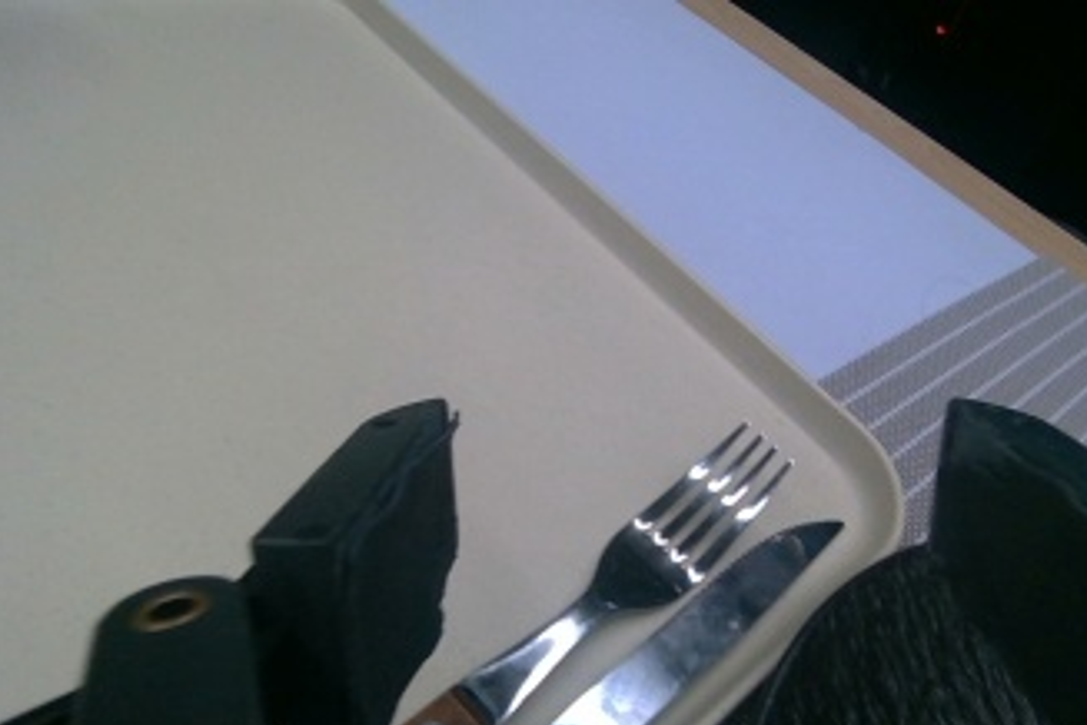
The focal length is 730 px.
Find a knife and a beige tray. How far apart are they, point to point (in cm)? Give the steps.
Knife: pixel (613, 710), depth ≈ 16.1 cm
Beige tray: pixel (260, 244), depth ≈ 23.2 cm
Offset in the image plane ≈ 16.6 cm
Depth offset = 23.2 - 16.1 = 7.1 cm
Distance = sqrt(offset in the image plane^2 + depth offset^2) = sqrt(16.6^2 + 7.1^2) = 18.1 cm
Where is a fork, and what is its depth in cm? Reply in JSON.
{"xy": [673, 540], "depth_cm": 19.6}
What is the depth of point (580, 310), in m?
0.25
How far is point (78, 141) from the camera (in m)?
0.24
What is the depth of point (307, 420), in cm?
19.5
